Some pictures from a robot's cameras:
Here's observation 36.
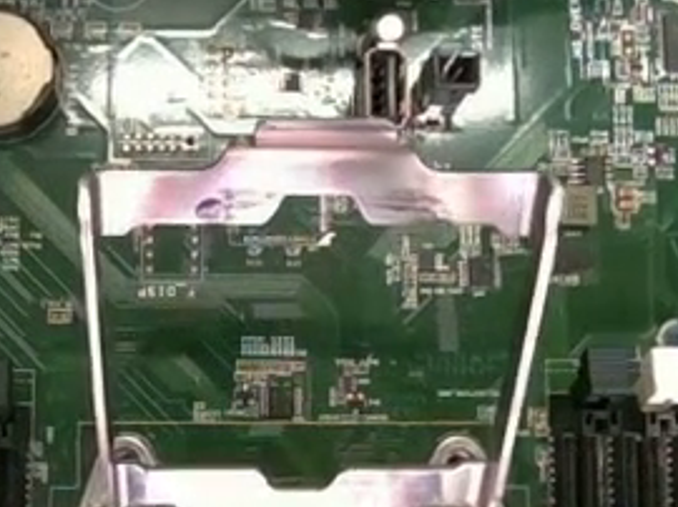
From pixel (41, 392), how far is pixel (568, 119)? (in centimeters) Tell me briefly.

10.3 centimeters or so.

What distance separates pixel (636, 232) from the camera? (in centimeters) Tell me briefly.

I'd say 18.0 centimeters.

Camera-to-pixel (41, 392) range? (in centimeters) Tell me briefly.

I'd say 16.2 centimeters.

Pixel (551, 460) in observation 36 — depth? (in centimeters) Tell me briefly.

It's 17.0 centimeters away.

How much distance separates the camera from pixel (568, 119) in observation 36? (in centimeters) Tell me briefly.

Estimated at 18.2 centimeters.

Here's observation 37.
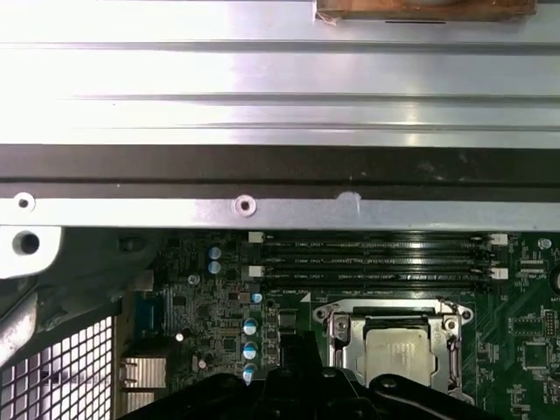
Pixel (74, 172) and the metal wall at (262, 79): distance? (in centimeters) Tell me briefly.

Around 20.2 centimeters.

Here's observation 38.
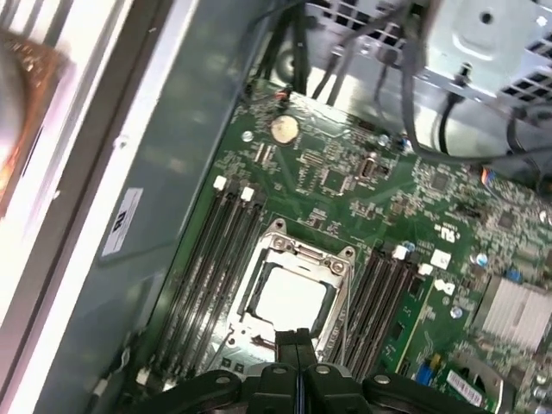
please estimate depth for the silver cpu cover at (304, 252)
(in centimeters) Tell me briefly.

24.8 centimeters from the camera.

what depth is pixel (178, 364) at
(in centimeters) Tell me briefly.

The depth is 25.1 centimeters.

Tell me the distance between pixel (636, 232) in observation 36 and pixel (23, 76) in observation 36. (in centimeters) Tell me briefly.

My estimate is 10.8 centimeters.

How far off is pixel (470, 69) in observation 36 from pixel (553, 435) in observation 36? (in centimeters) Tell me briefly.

About 6.3 centimeters, straight-line.

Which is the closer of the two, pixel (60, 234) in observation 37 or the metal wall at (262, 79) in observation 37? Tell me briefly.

The nearer one is pixel (60, 234) in observation 37.

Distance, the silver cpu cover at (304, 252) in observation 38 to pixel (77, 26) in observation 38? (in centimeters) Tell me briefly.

It comes to 25.8 centimeters.

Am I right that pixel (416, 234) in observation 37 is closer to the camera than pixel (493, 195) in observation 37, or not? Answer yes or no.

No

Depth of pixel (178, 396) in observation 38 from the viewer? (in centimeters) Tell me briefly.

Somewhere near 9.2 centimeters.

